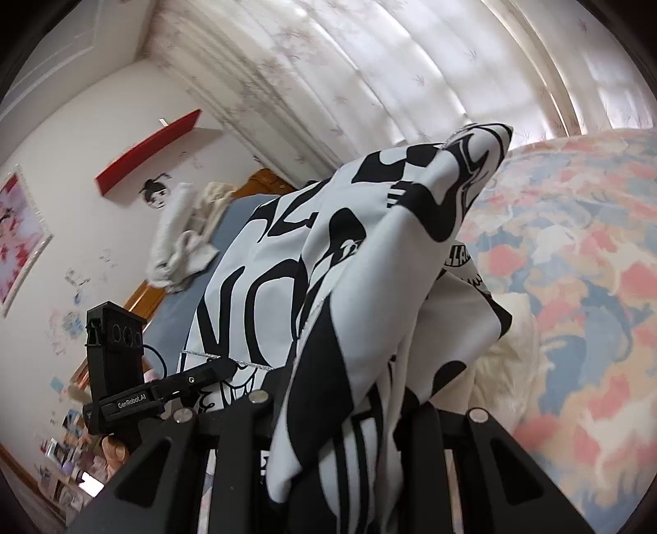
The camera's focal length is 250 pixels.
- How far is pixel (237, 180) from me, looking through this camera, in meters? A rough figure will do.
- 1.35 metres
- From pixel (279, 96), how far is pixel (237, 180), in meters? A rough figure will do.
- 0.57 metres
- what is distance of pixel (487, 212) to the camera
In meters, please. A rough figure will do.
- 0.55 metres
